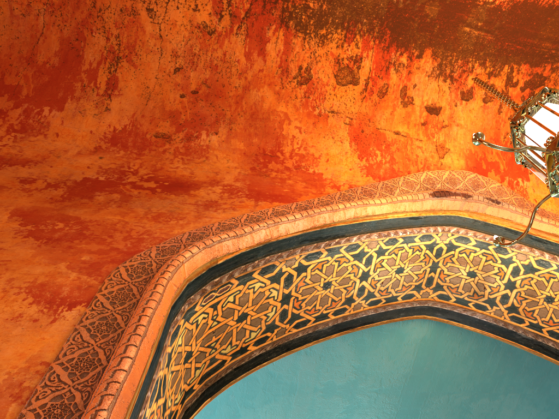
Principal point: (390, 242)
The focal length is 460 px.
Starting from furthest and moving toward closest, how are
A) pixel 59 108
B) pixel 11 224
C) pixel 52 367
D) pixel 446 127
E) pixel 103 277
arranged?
pixel 446 127 → pixel 59 108 → pixel 11 224 → pixel 103 277 → pixel 52 367

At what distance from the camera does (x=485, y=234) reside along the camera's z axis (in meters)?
3.86

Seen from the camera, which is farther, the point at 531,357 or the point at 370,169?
the point at 531,357

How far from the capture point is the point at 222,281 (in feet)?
8.64

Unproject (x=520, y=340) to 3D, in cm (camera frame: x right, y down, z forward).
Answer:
(118, 88, 419)

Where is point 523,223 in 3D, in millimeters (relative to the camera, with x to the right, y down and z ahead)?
(1064, -157, 3751)

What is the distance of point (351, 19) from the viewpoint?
3697mm

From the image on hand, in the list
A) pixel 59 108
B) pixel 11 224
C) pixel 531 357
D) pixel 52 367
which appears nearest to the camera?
pixel 52 367

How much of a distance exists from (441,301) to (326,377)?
4.55 feet

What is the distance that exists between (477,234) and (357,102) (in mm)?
1512

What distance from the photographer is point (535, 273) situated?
12.8 feet

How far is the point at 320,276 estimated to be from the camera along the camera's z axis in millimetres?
3344

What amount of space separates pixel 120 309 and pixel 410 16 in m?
3.02

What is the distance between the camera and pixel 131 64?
3.47 meters

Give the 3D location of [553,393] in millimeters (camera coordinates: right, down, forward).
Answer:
(1875, 1716, 5288)

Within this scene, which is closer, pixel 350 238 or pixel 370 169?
pixel 350 238

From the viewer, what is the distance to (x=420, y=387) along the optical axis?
4.87m

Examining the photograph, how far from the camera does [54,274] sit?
6.86 ft

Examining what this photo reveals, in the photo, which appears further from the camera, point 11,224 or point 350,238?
point 350,238

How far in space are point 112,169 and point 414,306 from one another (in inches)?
101

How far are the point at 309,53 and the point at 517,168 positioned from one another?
204 cm

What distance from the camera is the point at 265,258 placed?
287 cm

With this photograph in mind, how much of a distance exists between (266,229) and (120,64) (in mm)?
1944
